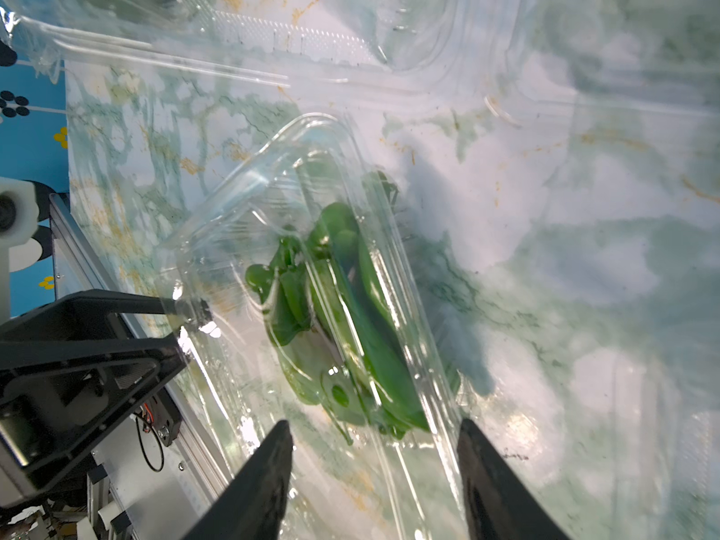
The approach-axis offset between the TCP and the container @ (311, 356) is 52 mm.
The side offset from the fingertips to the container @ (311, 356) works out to 26 mm to the left.
